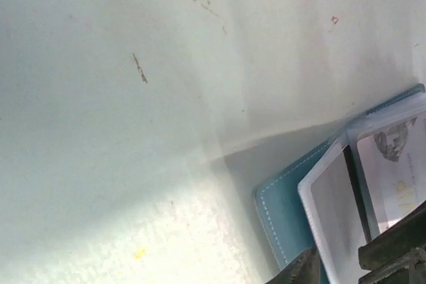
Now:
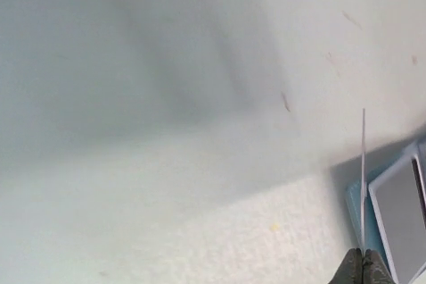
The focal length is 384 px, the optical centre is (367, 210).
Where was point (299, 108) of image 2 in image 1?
[165, 78]
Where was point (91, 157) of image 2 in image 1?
out of view
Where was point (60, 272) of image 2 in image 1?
out of view
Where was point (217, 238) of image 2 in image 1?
[38, 278]
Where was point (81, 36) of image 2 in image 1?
out of view
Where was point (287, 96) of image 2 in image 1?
[141, 58]
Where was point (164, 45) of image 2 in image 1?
out of view
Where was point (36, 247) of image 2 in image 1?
out of view
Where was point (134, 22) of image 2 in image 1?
out of view
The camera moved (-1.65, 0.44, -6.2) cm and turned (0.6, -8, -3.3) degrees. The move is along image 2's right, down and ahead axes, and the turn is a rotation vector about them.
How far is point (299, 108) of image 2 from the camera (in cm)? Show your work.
In image 1: (165, 78)
Lens distortion: small
Corrected for the turn = (165, 78) rotated by (-0.6, 8, 3.3) degrees = (237, 81)
Parallax in x = 237 - 299 = -62 px
Pixels from centre = 237 - 367 = -130 px
Depth = (focal length * move right - pixels from centre * move ahead) / parallax = (384 * (-1.65) - (-130) * (-6.2)) / (-62) = (-633.6 - 806) / (-62) = -1439.6 / (-62) = 23.2 cm
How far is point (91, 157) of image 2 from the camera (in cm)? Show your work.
In image 1: out of view, so can't triangulate
Depth: about 17.0 cm
